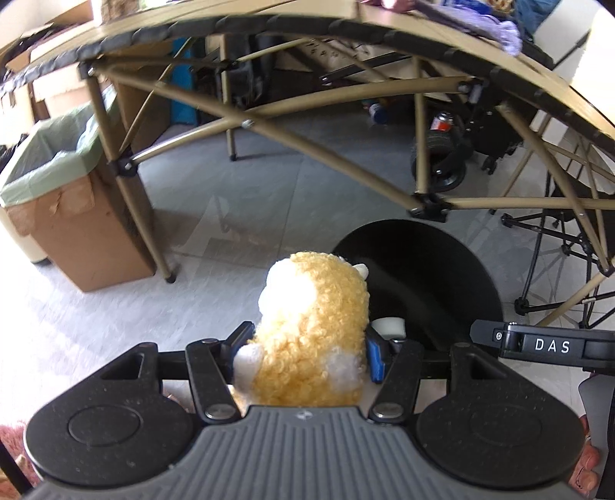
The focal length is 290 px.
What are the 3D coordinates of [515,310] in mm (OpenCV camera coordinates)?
(534, 136, 584)

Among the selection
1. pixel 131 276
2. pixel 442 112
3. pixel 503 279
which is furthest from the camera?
pixel 442 112

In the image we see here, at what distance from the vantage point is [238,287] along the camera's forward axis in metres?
0.579

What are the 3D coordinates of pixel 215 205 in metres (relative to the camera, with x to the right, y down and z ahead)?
(-0.233, -0.132, 0.703)

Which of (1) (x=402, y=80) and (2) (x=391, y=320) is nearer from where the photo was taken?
(1) (x=402, y=80)

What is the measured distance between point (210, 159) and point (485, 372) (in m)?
0.883

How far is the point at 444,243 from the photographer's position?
0.337m

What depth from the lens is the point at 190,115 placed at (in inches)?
34.96

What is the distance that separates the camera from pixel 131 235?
1.543ft

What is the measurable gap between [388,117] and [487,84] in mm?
995

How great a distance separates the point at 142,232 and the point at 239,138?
1.903 feet

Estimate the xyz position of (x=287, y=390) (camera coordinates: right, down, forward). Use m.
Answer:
(-0.007, 0.050, 0.099)

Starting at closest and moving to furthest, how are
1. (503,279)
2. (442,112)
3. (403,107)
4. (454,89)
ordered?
(454,89), (503,279), (442,112), (403,107)

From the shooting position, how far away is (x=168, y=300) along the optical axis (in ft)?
1.796

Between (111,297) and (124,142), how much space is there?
37.1 cm

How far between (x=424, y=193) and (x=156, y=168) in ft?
2.617

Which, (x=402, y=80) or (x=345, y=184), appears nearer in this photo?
(x=402, y=80)

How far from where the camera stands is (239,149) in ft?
2.772

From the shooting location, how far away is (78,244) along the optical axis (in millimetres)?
415

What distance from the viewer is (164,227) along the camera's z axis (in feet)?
2.146

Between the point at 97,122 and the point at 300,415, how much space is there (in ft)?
1.251

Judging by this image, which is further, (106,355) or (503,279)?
(503,279)

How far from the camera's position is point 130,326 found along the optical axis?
503mm
